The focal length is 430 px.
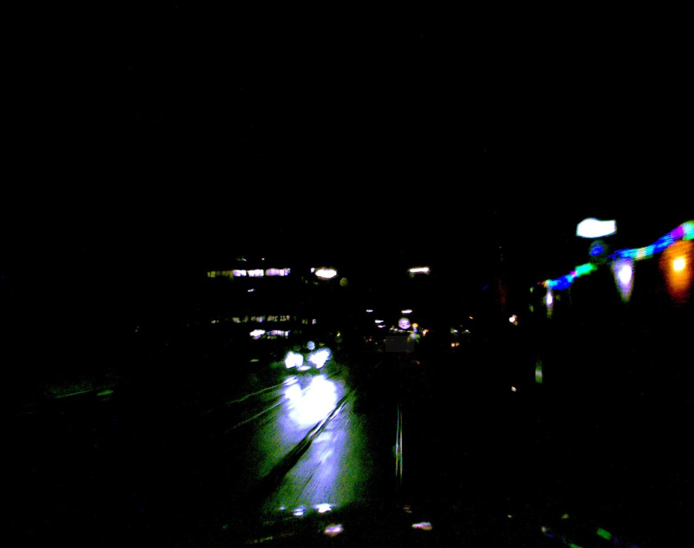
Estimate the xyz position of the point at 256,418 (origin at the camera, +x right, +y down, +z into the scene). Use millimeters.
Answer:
(-1800, 2862, 8419)

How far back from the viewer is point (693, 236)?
560 inches

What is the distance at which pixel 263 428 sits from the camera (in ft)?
24.5

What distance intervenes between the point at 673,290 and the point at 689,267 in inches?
47.9

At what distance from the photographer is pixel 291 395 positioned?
39.8 feet

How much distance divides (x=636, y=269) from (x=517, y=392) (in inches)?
426

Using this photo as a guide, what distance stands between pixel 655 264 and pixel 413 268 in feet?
75.1

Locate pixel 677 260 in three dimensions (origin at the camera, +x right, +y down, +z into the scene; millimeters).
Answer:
(12364, -537, 14980)

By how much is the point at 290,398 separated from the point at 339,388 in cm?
227

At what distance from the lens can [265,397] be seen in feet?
39.0

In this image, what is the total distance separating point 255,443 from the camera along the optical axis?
249 inches

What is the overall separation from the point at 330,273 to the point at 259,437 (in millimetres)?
33104

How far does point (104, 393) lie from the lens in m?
12.6

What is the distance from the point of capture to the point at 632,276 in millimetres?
18038

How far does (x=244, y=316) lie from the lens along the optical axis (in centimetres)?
4402

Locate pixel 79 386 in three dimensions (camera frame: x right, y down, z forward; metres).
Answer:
(-7.03, 3.00, 11.84)

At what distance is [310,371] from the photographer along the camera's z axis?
69.3ft
